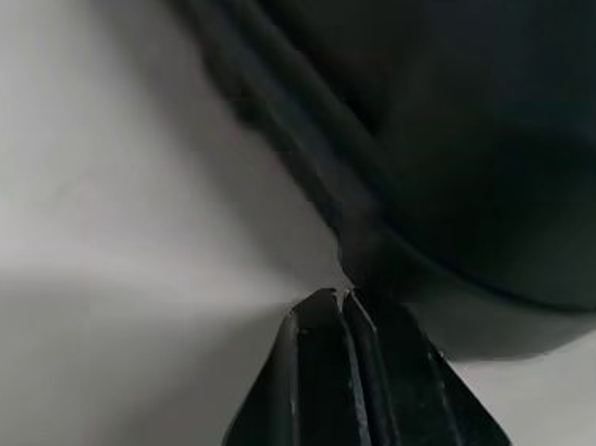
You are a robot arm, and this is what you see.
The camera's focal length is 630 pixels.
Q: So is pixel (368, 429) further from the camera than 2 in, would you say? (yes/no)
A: yes
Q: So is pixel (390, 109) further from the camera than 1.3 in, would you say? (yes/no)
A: yes
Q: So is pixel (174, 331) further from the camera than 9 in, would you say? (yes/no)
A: no
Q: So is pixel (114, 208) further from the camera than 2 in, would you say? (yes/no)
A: yes
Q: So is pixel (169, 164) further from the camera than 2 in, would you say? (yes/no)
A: yes
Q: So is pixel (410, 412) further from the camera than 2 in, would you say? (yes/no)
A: yes
